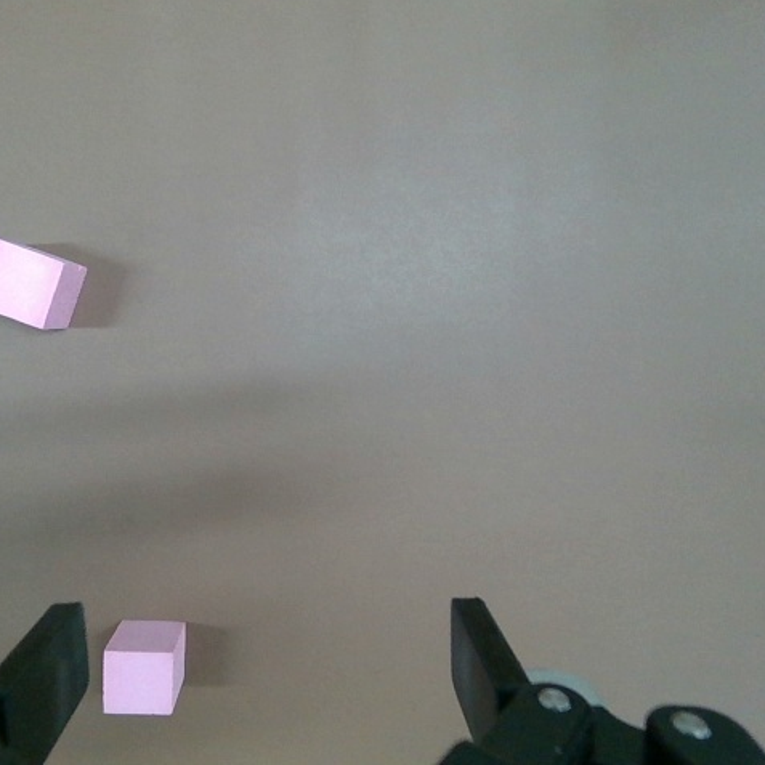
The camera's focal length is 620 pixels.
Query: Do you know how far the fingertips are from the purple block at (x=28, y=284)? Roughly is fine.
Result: 43 centimeters
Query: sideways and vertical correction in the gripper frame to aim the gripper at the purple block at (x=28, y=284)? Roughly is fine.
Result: left: 22 centimeters and up: 10 centimeters
